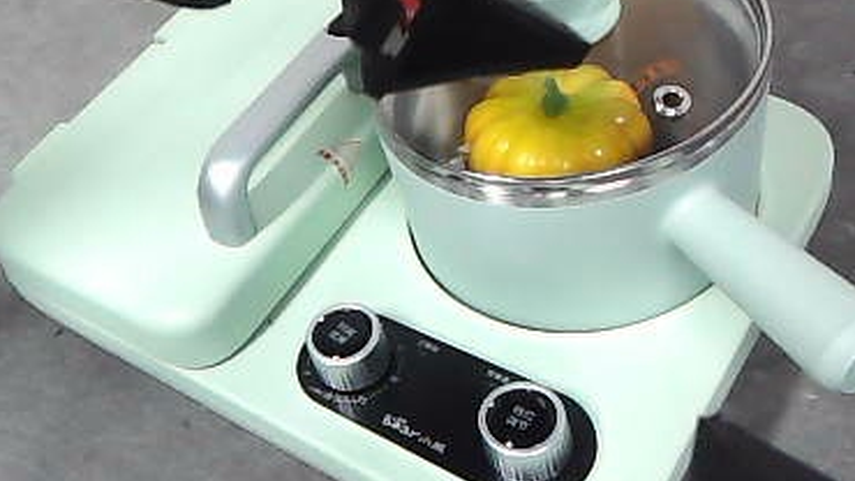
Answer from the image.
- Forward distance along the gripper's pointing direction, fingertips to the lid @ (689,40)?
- About 31.6 cm, forward only.
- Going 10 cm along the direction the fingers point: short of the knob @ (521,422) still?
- Yes.
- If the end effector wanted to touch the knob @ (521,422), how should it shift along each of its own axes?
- Go 8.1 cm right, 14.6 cm down and 23.2 cm forward.
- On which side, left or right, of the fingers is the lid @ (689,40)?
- Right.
